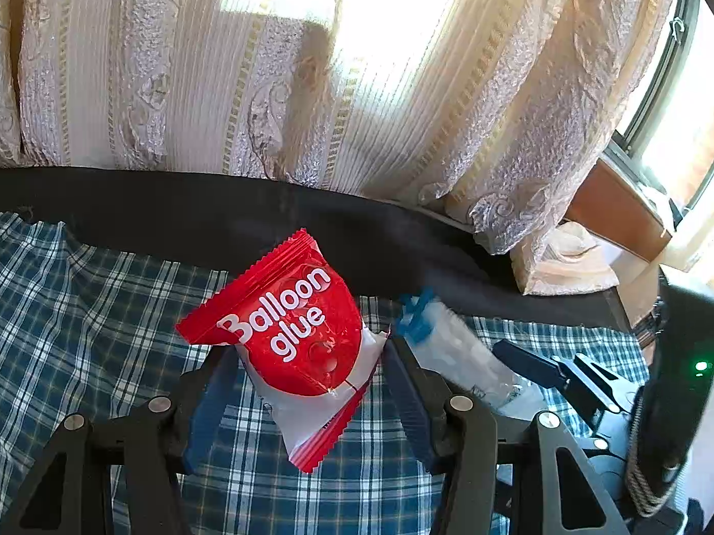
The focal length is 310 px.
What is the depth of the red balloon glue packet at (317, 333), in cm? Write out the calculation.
True size ≈ 5.0 cm
Edges: (255, 388), (354, 302)
Size in the image = √((354 − 255)² + (388 − 302)²) = 131 px
Distance from the camera = focal length × true size / size in the image = 310 × 5.0 / 131 = 11.8 cm
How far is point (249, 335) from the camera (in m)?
0.103
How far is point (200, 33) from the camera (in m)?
0.175
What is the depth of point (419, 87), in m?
0.164
